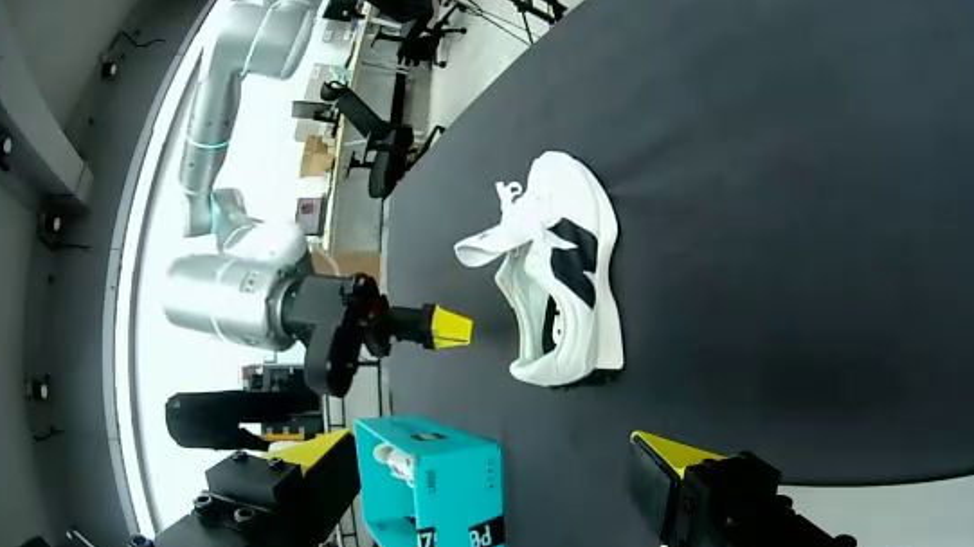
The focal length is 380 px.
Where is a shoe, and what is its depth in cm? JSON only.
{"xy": [555, 236], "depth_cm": 40.7}
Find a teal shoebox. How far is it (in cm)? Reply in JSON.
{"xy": [438, 528], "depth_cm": 50.3}
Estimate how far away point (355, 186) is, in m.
3.407
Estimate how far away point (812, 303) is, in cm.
23.2
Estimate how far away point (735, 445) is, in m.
0.280
